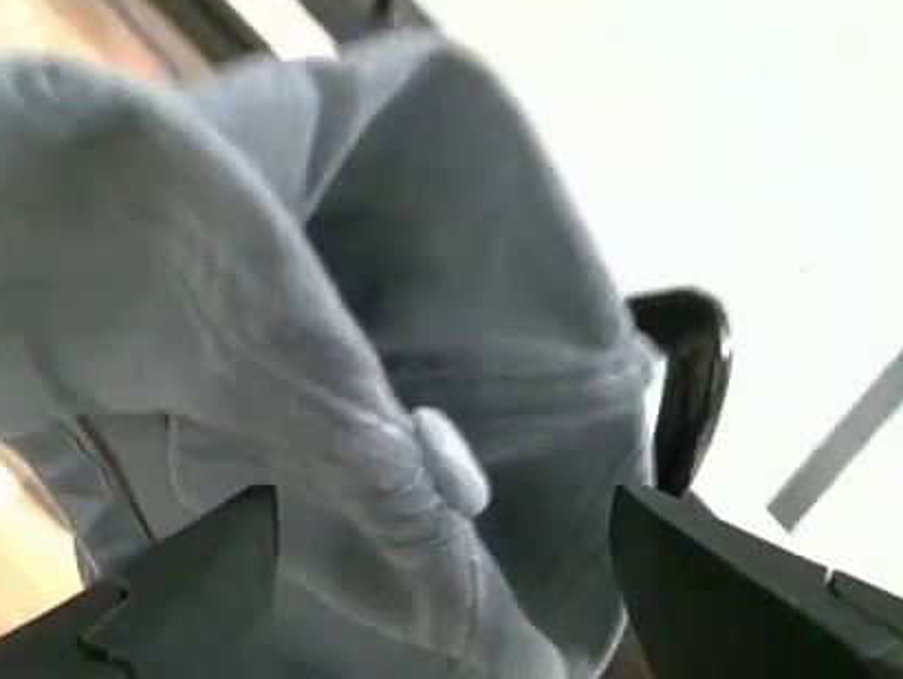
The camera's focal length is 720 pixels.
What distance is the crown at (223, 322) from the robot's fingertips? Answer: about 1.8 in
